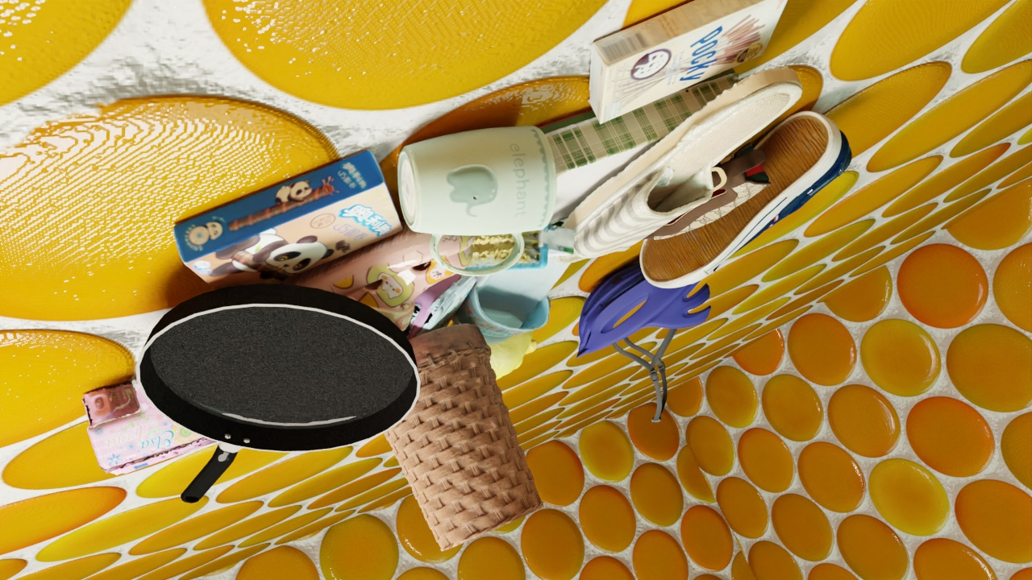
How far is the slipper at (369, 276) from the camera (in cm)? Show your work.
Edges: (286, 280), (473, 282)
Physical size across the view ≈ 16.2 cm
Size in the image = √((473 - 286)² + (282 - 280)²) = 187 px
Focal length ≈ 740 px
Distance from the camera = focal length × physical size / size in the image = 740 × 16.2 / 187 = 64.1 cm
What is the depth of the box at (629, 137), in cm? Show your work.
Edges: (552, 221), (735, 75)
Physical size across the view ≈ 21.3 cm
Size in the image = √((735 - 552)² + (221 - 75)²) = 234 px
Distance from the camera = focal length × physical size / size in the image = 740 × 21.3 / 234 = 67.4 cm
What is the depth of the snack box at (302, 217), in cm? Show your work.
Edges: (186, 266), (387, 187)
Physical size across the view ≈ 16.4 cm
Size in the image = √((387 - 186)² + (266 - 187)²) = 216 px
Distance from the camera = focal length × physical size / size in the image = 740 × 16.4 / 216 = 56.2 cm
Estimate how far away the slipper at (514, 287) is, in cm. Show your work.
Edges: (475, 325), (570, 232)
Physical size across the view ≈ 15.0 cm
Size in the image = √((570 - 475)² + (325 - 232)²) = 133 px
Distance from the camera = focal length × physical size / size in the image = 740 × 15.0 / 133 = 83.5 cm
